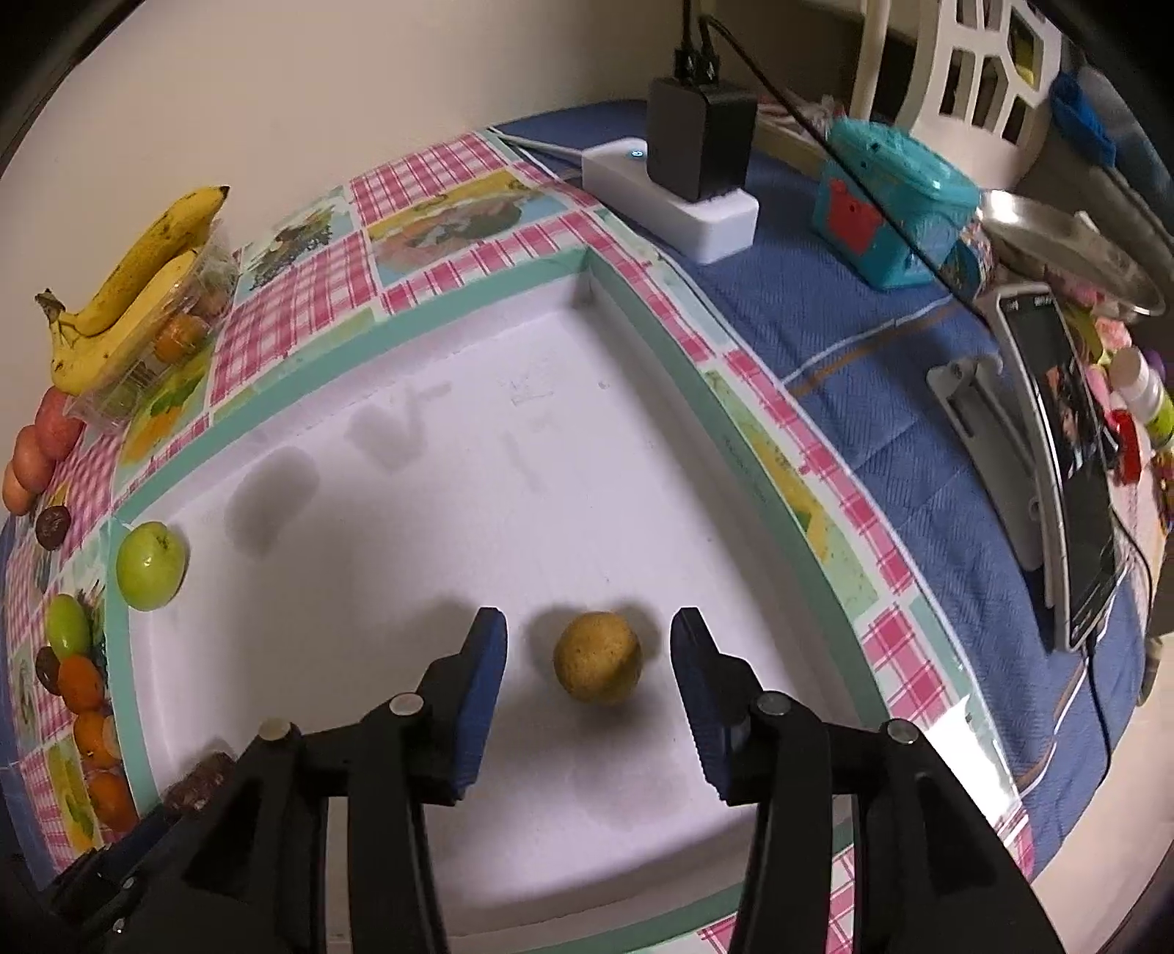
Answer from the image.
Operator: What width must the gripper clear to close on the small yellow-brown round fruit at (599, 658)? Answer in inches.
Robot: approx. 1 in
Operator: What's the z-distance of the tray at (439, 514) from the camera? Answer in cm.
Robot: approx. 15 cm
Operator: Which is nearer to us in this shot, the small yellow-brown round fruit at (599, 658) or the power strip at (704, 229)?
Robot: the small yellow-brown round fruit
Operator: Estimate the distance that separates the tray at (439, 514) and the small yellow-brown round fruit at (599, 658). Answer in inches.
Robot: approx. 3 in
